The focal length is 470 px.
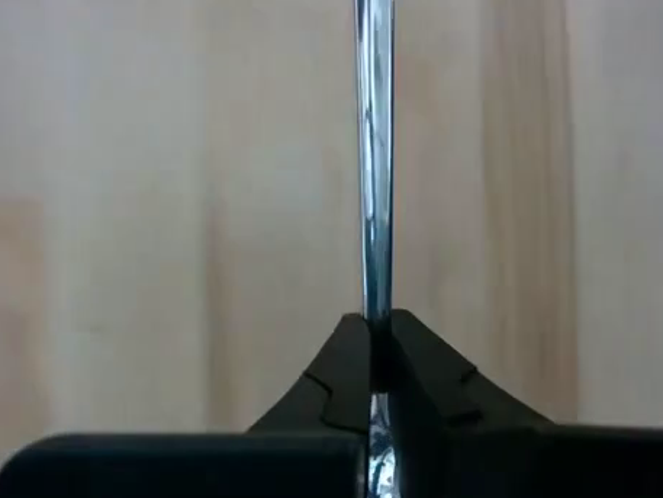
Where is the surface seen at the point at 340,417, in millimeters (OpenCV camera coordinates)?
(1, 22, 61)

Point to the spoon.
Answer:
[373, 202]

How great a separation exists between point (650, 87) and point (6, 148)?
20.4 centimetres

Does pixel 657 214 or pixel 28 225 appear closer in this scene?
pixel 28 225

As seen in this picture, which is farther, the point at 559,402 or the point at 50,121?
the point at 559,402

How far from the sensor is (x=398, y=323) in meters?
0.097

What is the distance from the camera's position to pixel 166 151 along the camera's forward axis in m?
0.135

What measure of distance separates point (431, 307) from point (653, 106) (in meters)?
0.105

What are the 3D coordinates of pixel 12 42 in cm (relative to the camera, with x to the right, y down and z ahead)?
(-8.9, -5.7, 12.8)

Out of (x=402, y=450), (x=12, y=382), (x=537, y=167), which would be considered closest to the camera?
(x=402, y=450)

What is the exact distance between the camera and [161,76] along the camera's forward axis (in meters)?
0.135

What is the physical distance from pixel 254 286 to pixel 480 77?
0.097 m

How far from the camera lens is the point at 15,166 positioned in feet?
0.421

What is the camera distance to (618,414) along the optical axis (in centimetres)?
15.8

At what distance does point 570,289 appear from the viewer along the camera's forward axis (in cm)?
15.5

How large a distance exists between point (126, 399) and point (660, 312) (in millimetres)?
175

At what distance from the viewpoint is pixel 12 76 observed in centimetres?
12.8

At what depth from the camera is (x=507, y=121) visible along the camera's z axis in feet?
0.499
